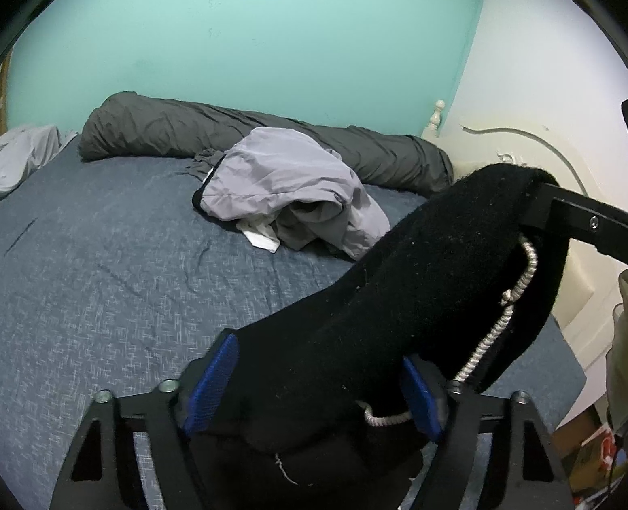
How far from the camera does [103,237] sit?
0.388 metres

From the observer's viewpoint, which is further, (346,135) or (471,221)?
(346,135)

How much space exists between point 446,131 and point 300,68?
872 mm

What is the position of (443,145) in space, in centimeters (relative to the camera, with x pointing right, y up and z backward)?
(71.2, 61.3, -116.0)

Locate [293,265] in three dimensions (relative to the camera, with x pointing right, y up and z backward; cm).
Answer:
(-4.1, -2.1, -50.2)

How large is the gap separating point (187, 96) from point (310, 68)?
579mm

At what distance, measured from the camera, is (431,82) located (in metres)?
1.064

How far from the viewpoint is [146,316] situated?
0.303m

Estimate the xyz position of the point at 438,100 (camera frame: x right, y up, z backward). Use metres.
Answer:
(0.728, 0.922, -1.138)

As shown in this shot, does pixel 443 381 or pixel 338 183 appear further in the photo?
pixel 338 183

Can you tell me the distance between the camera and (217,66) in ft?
2.698

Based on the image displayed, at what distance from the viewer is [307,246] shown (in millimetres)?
570

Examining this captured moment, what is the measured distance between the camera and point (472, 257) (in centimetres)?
7.0

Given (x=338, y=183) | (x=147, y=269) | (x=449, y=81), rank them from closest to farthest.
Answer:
(x=147, y=269) → (x=338, y=183) → (x=449, y=81)

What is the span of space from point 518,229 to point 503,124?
49.07 inches

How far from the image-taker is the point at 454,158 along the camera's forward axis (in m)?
1.087

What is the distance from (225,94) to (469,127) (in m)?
1.185

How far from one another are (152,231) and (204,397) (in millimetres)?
502

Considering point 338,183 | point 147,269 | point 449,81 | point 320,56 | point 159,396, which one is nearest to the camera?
point 159,396

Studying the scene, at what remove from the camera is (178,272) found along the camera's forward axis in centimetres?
39.2

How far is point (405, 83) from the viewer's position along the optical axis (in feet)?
3.480

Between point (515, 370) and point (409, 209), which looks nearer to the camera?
point (515, 370)

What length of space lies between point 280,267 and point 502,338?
43.2cm
